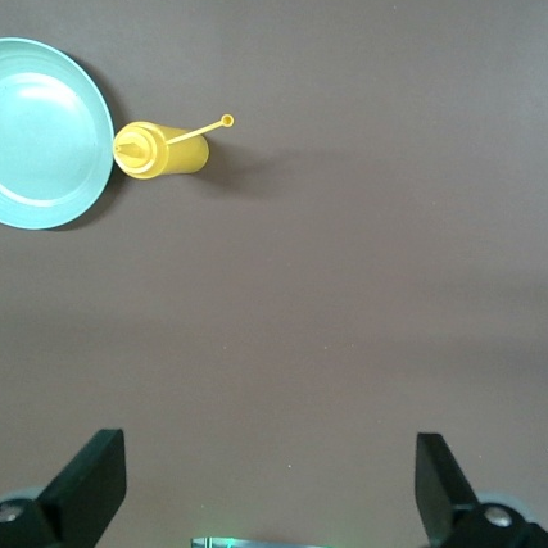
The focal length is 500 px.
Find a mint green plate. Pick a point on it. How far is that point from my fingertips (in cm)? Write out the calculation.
Where the fingertips would meet: pixel (274, 443), depth ≈ 16.4 cm
Mint green plate: pixel (19, 118), depth ≈ 54.0 cm
Ahead = object depth - fingertip depth = 54.0 - 16.4 = 37.6 cm
Right of the fingertips ≈ -30.4 cm
Down from the fingertips ≈ -21.8 cm
Distance = √(ahead² + right² + down²) = √(37.6² + (-30.4)² + (-21.8)²) = 53.0 cm
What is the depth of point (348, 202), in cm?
55.4
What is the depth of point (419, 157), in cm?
54.1
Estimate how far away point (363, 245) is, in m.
0.565
